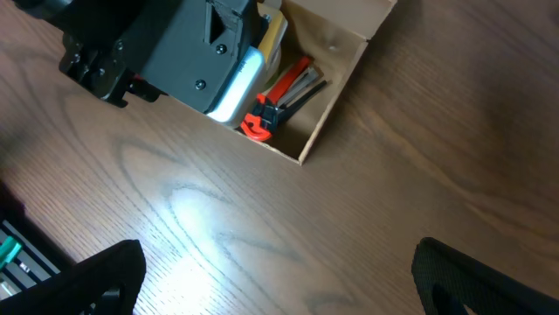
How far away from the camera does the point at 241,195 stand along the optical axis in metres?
0.369

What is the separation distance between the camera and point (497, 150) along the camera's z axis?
0.346 m

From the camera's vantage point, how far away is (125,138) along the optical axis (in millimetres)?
386

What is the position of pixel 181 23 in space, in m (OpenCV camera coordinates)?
(-0.047, -0.066, 0.140)

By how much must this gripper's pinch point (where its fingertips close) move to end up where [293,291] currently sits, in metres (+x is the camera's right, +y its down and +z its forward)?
(0.022, 0.136, 0.262)

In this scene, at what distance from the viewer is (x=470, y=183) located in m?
0.347

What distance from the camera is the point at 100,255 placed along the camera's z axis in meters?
0.078

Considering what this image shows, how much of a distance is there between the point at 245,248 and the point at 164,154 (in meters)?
0.165

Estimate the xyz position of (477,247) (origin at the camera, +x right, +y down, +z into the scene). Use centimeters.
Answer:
(24.4, 11.1, 34.2)

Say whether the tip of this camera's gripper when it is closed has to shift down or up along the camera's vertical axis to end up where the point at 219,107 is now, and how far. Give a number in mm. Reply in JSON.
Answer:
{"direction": "up", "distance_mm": 59}

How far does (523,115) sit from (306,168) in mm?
276

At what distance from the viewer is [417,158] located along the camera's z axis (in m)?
0.353

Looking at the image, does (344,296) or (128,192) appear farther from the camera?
(128,192)

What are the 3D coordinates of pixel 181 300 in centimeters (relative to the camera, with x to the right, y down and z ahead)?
(-12.5, 18.8, 36.7)

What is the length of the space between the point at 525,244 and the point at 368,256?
0.187 meters

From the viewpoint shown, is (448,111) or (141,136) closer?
(448,111)

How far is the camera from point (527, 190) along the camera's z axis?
34.1 centimetres

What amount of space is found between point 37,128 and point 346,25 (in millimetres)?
434

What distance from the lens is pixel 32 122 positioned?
39.9 centimetres

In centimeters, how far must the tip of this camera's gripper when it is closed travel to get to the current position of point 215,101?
8.1

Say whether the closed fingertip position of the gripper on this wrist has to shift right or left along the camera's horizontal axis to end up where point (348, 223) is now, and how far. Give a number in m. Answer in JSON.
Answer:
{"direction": "right", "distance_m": 0.090}

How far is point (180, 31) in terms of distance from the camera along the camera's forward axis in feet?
0.459

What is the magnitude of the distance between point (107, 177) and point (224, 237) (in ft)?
0.593

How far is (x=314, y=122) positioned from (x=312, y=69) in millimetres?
65
